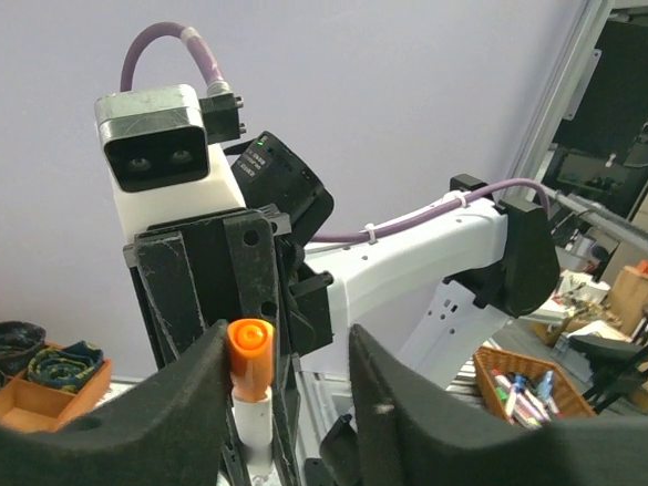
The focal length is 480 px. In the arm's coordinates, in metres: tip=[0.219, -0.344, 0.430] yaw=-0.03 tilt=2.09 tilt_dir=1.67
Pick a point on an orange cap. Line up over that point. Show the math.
Orange cap: pixel (249, 331)
Where the gripper would land: (274, 400)
Error right in the image ≈ -0.013 m
Error up in the image ≈ -0.014 m, after correcting for the viewing angle (in raw pixels, the point is above the landing spot)
Image right, in the arm's axes = (cos(yaw), sin(yaw)) = (cos(-0.03), sin(-0.03)) = (1.000, -0.030)
Image up, in the arm's axes = (-sin(yaw), cos(yaw)) = (0.030, 1.000)
Move = error right · image right + error up · image up = -0.013 · (1.000, -0.030) + (-0.014) · (0.030, 1.000) = (-0.013, -0.014) m
New position = tip + move = (0.219, -0.344) + (-0.013, -0.014) = (0.206, -0.358) m
Distance to move = √((-0.013)² + (-0.014)²) = 0.019 m
Lined up before moving (within 0.02 m)? 0.019 < 0.02, so yes
